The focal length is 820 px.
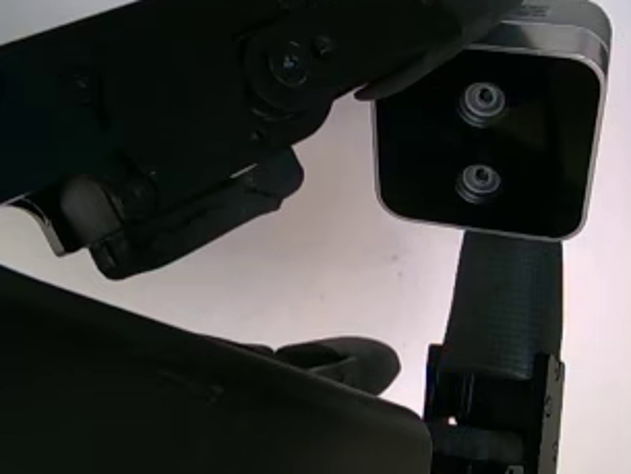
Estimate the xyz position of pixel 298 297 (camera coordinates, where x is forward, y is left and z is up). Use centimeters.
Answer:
(30.7, 0.6, -2.2)

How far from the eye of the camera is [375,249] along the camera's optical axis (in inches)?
11.98

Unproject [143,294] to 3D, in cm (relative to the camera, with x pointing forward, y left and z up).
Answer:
(27.9, 5.7, -1.9)

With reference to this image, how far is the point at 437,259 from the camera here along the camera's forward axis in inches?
12.62

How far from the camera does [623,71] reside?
0.979 feet

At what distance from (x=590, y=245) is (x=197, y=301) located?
6.85 inches

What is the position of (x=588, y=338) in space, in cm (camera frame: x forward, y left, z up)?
(39.5, -13.5, -5.0)

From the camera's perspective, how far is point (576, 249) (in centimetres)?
34.8

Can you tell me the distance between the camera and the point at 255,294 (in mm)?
298

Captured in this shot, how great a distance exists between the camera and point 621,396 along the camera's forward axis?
1.451 feet

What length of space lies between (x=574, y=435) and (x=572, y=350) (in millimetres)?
77

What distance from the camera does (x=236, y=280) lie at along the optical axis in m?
0.29

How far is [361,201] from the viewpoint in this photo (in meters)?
0.29

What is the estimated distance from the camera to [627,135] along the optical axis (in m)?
0.32
